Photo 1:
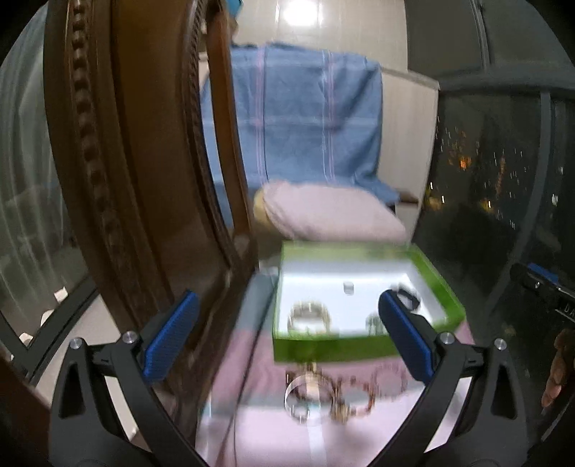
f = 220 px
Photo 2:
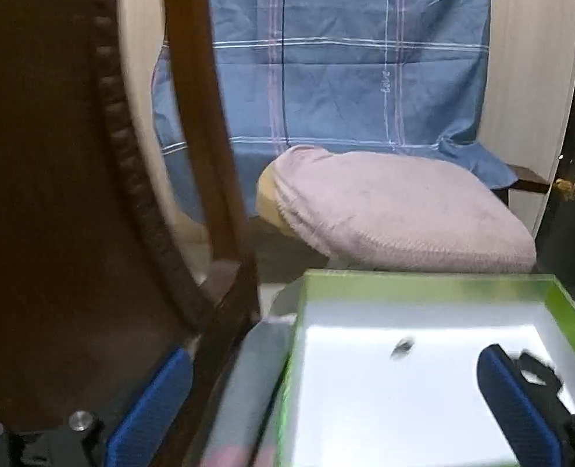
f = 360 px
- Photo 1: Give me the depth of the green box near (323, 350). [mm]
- 235mm.
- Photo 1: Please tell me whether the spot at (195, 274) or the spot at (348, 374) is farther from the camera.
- The spot at (348, 374).
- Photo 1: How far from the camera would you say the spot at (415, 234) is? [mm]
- 1260mm.
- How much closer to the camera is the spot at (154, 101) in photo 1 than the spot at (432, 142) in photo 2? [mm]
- 796mm.
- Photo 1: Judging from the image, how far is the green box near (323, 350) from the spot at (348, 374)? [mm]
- 56mm.
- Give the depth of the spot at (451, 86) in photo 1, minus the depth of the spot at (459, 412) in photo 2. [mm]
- 486mm.
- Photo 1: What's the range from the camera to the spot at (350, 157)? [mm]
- 1013mm.
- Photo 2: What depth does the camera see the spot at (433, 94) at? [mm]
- 884mm.
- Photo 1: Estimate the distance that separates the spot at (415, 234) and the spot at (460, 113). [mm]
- 816mm.
